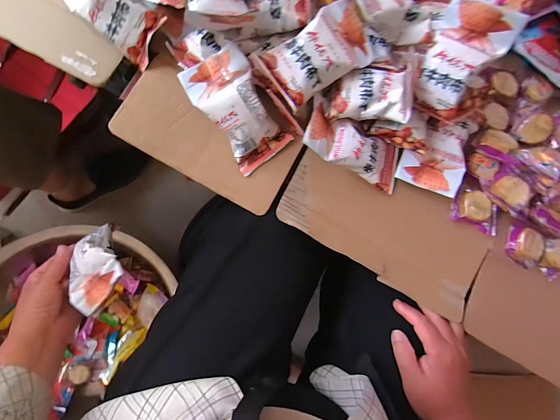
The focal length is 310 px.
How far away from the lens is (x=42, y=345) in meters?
0.38

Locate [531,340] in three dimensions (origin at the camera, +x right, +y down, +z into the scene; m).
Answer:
(0.393, 0.204, 0.499)

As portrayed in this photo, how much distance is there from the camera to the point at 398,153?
408 millimetres

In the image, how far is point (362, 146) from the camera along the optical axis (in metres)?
0.36

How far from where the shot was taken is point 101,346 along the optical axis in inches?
28.56

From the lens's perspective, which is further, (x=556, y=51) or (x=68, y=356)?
(x=68, y=356)

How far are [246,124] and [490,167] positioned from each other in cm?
32.7

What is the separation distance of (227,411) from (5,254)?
624mm

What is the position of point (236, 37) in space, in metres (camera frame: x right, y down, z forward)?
(-0.053, -0.211, 0.364)

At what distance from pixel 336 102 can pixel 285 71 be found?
0.07 metres

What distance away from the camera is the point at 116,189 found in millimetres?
786

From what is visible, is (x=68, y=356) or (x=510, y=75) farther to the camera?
(x=68, y=356)

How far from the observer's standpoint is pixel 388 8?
32.3cm

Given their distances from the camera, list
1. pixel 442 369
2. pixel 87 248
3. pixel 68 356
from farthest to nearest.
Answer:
pixel 68 356
pixel 87 248
pixel 442 369

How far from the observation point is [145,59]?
0.38 meters

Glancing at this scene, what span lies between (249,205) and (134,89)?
0.667 feet

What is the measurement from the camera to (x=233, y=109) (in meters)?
0.34

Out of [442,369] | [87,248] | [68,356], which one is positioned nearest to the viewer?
[442,369]

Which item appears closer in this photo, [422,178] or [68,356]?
[422,178]

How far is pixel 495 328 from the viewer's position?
53.7 centimetres

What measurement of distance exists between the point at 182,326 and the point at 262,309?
3.65 inches

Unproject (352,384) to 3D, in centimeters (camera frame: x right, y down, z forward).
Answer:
(8.8, 21.1, 38.5)

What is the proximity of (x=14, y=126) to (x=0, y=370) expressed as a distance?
13.20 inches
